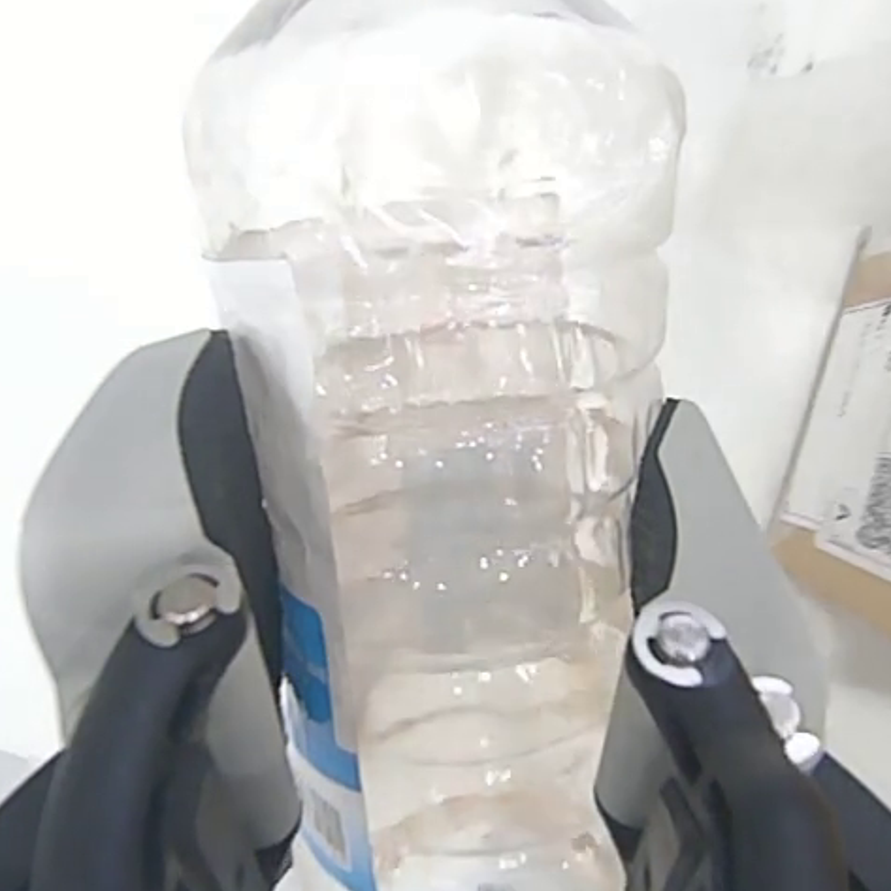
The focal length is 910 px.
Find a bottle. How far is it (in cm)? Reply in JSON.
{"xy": [434, 149], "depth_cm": 9.9}
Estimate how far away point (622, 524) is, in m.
0.116
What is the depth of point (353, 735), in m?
0.119
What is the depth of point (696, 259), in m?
0.311
